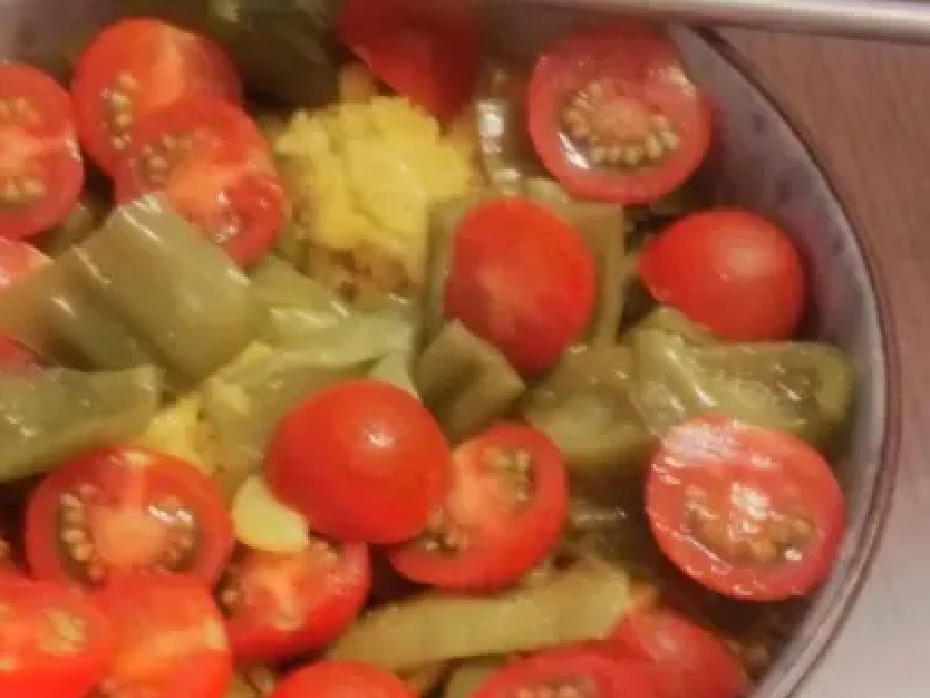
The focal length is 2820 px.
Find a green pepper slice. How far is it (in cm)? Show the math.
Location: (491, 621)
Endpoints: (331, 647), (627, 596)
Span in the image = √((627 - 331)² + (647 - 596)²) = 300 px
Actual span ≈ 4.6 cm
Distance from the camera = focal length · actual span / span in the image = 2820 · 4.6 / 300 = 43.2 cm
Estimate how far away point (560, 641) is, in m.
0.430
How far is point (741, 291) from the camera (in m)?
0.454
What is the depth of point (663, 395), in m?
0.447
